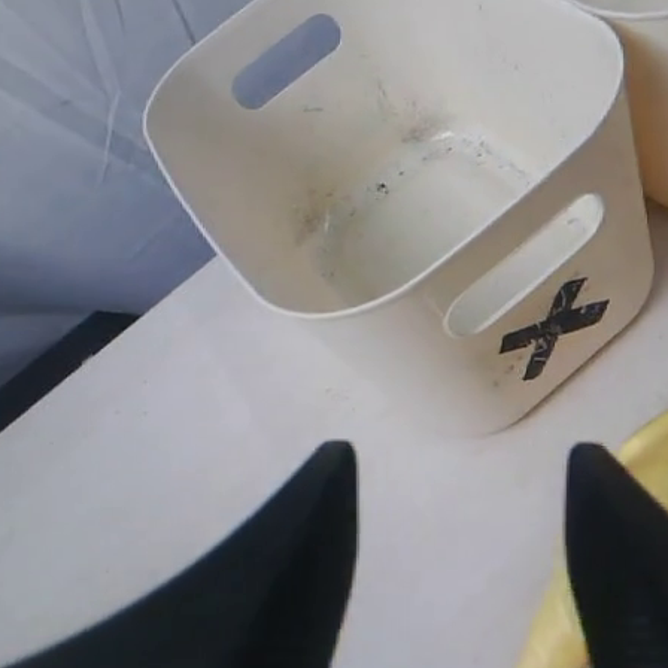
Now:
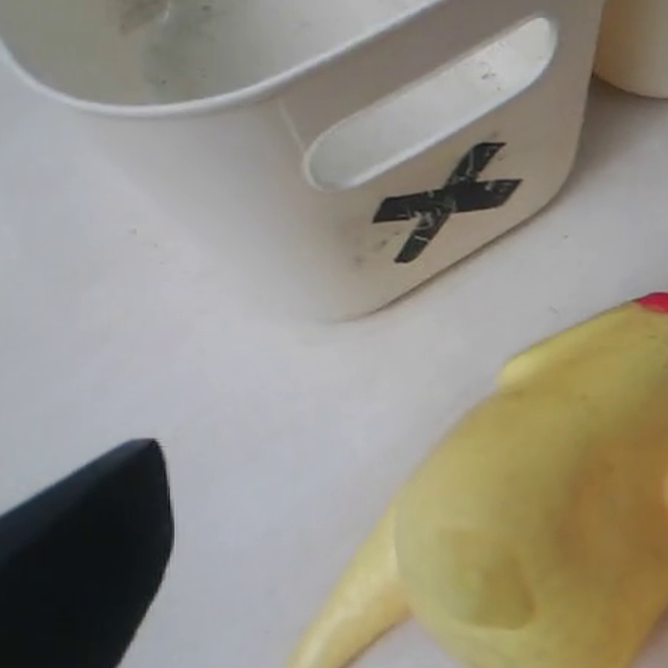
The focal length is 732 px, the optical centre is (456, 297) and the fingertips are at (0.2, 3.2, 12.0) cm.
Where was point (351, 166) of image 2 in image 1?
[476, 318]
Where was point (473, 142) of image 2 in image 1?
[562, 282]
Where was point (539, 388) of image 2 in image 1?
[648, 459]
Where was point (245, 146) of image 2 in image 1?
[404, 321]
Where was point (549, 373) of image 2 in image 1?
[654, 447]
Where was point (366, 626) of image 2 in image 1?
out of view
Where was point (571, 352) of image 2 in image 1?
out of view
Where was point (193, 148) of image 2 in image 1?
[371, 328]
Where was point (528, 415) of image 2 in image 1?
[641, 480]
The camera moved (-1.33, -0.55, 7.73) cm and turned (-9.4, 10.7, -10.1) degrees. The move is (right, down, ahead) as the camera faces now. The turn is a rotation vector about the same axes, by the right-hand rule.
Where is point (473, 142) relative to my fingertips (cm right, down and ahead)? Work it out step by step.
Match in image 1: (562, 282)
Lens distortion: small
With the camera's turn undone = (562, 282) rotated by (9.4, -10.7, 10.1) degrees = (437, 168)
Shift in x = 437 − 473 = -36 px
Pixels from centre = 437 − 456 = -19 px
Depth = (focal length × move right − pixels from centre × move ahead) / shift = (732 × (-1.33) − (-19) × 7.73) / (-36) = (-973.56 − (-146.87)) / (-36) = -826.69 / (-36) = 23.0 cm
Right of the camera = (x − centre x) × depth / focal length = (473 − 456) × 23.0 / 732 = 0.5 cm
Down from the camera = (y − centre y) × depth / focal length = (142 − 297) × 23.0 / 732 = -4.9 cm
From the fingertips = (right, down, depth) − fingertips = (0.5, -4.9, 23.0) − (0.2, 3.2, 12.0) = (0.3, -8.1, 11.0) cm
Would the fingertips close on that exact spot? no
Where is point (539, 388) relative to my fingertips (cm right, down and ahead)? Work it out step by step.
Match in image 1: (648, 459)
Lens distortion: small
With the camera's turn undone = (648, 459) rotated by (9.4, -10.7, 10.1) degrees = (485, 352)
Shift in x = 485 − 539 = -54 px
Pixels from centre = 485 − 456 = 29 px
Depth = (focal length × move right − pixels from centre × move ahead) / shift = (732 × (-1.33) − 29 × 7.73) / (-54) = (-973.56 − 224.17) / (-54) = -1197.73 / (-54) = 22.2 cm
Right of the camera = (x − centre x) × depth / focal length = (539 − 456) × 22.2 / 732 = 2.5 cm
Down from the camera = (y − centre y) × depth / focal length = (388 − 297) × 22.2 / 732 = 2.8 cm
From the fingertips = (right, down, depth) − fingertips = (2.5, 2.8, 22.2) − (0.2, 3.2, 12.0) = (2.3, -0.4, 10.2) cm
Would the fingertips close on that exact spot? no
